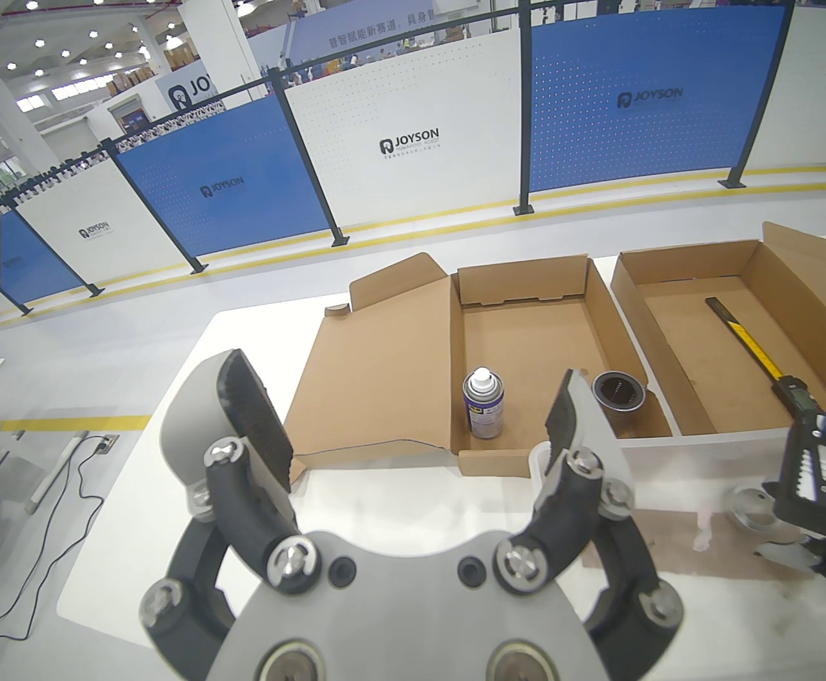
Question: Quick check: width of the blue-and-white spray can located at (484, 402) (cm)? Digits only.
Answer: 4.0

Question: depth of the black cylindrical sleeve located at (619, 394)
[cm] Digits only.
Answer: 33.1

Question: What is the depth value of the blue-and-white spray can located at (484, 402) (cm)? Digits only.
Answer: 32.5

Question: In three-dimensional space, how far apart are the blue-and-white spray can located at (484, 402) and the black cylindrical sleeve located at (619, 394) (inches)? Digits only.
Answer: 5.9

